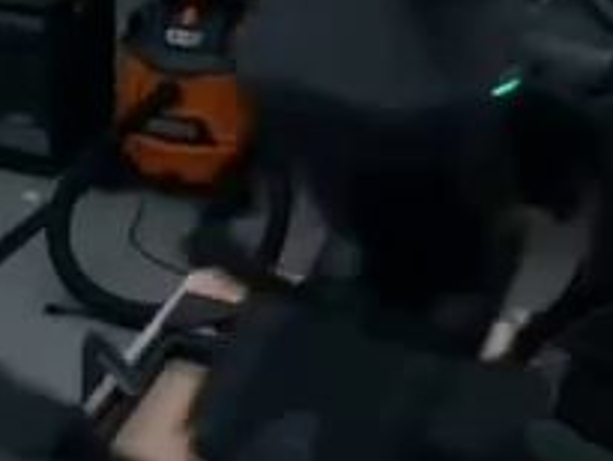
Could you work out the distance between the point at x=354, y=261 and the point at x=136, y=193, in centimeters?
316.2
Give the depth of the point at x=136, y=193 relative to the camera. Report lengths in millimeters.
3324
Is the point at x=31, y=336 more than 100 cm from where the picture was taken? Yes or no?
Yes.
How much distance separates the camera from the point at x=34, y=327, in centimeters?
256.3
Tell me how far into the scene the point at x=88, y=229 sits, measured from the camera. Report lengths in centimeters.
307.1
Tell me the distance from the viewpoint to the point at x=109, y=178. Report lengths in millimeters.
3372
